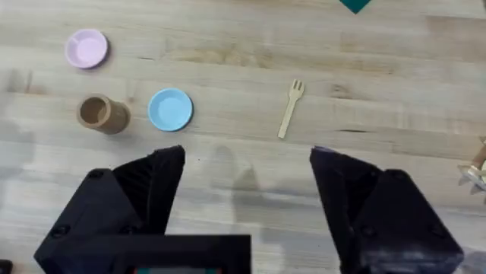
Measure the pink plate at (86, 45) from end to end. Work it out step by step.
Physical size: about 8.0 cm
Edge pixels: (65, 49), (107, 49)
Size in the image = 107 - 65 = 42 px
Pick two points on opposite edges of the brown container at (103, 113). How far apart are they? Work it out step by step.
Physical size: about 5.4 cm
Edge pixels: (98, 130), (108, 98)
Size in the image = sqrt((108 - 98)^2 + (130 - 98)^2) = 34 px
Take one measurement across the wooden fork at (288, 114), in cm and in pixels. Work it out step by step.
Physical size: about 11.2 cm
Edge pixels: (281, 138), (300, 81)
Size in the image = sqrt((300 - 281)^2 + (138 - 81)^2) = 60 px
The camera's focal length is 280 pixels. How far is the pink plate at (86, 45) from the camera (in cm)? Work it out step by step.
Depth = focal length * physical size / size in the image = 280 * 8.0 / 42 = 53.3 cm
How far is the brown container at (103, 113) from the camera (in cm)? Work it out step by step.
Depth = focal length * physical size / size in the image = 280 * 5.4 / 34 = 44.5 cm
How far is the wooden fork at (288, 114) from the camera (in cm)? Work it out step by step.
Depth = focal length * physical size / size in the image = 280 * 11.2 / 60 = 52.3 cm
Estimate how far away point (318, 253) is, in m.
0.454
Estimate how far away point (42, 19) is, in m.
0.543
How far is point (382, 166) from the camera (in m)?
0.478
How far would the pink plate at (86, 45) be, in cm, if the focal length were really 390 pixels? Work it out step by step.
Depth = focal length * physical size / size in the image = 390 * 8.0 / 42 = 74.3 cm
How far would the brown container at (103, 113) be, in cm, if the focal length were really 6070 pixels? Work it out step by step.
Depth = focal length * physical size / size in the image = 6070 * 5.4 / 34 = 964.1 cm
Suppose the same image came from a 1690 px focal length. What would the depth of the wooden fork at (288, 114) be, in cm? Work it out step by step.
Depth = focal length * physical size / size in the image = 1690 * 11.2 / 60 = 315.5 cm
